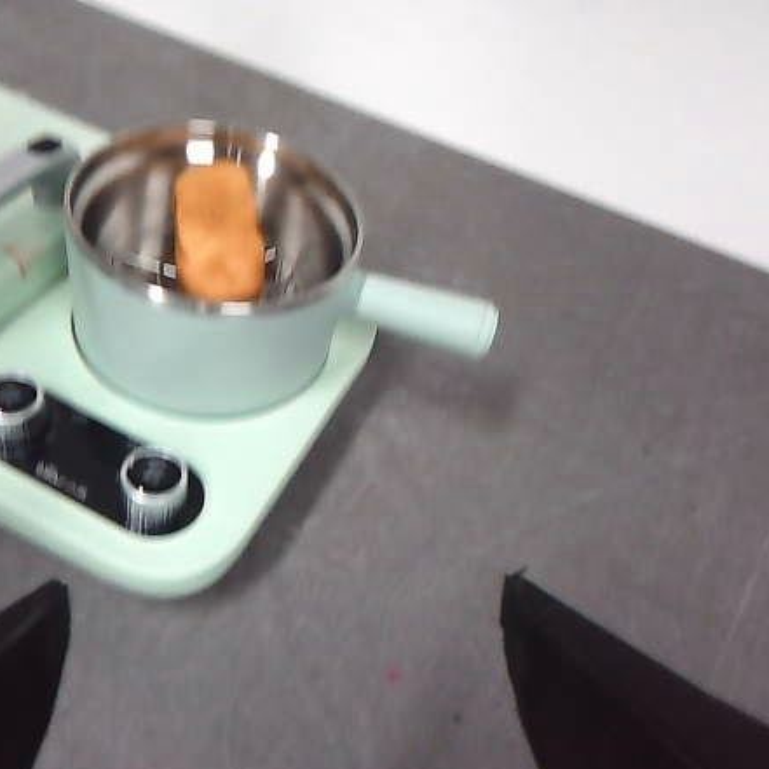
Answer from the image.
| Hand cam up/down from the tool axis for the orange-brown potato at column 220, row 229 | up |
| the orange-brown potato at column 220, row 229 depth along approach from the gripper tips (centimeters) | 31 |
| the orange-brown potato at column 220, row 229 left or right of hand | left |
